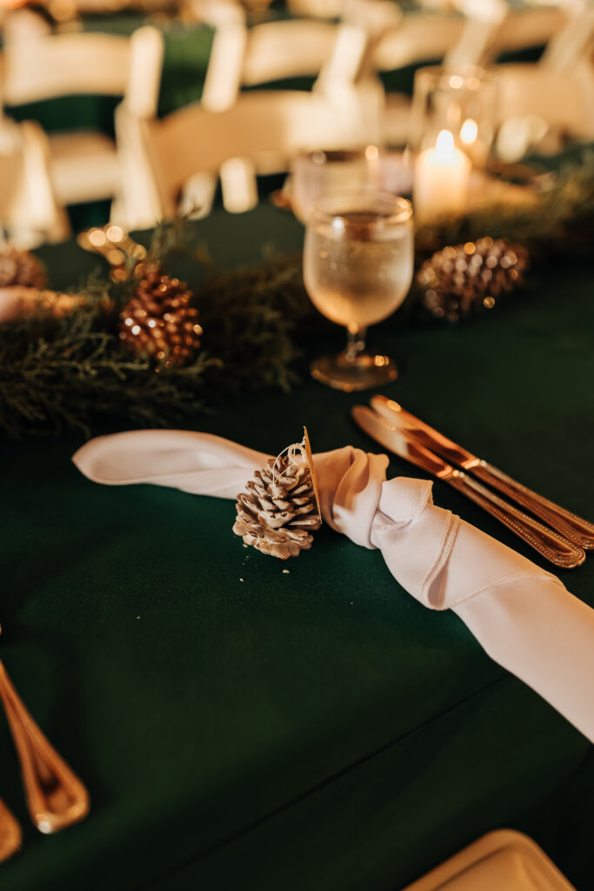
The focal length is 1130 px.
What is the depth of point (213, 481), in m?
0.715
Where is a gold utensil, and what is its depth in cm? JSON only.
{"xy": [471, 489], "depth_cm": 72.7}
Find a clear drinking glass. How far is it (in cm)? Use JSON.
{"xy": [357, 277], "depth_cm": 80.7}
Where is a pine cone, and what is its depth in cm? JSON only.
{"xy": [470, 276], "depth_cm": 93.3}
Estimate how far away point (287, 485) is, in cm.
65.7
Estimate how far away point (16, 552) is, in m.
0.688
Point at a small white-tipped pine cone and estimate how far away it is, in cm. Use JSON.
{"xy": [279, 508], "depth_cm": 66.3}
